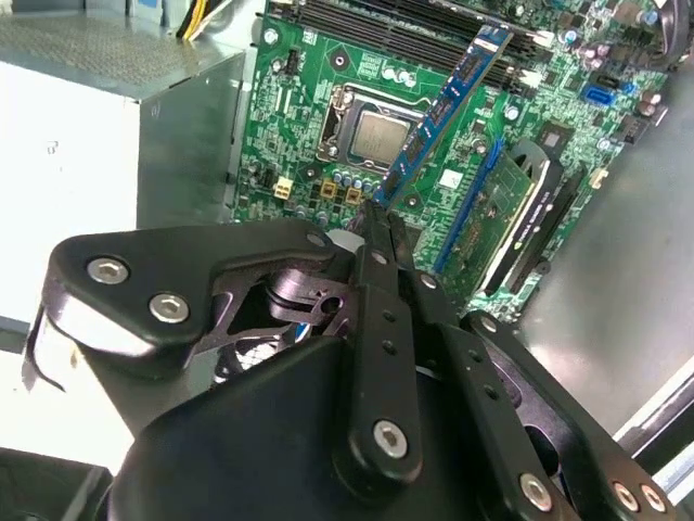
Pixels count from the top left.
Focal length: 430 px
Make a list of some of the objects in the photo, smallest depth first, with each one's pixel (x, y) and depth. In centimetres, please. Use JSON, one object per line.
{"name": "metal power supply", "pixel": [110, 122], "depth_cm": 14.4}
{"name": "green expansion card", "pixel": [339, 87], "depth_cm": 26.7}

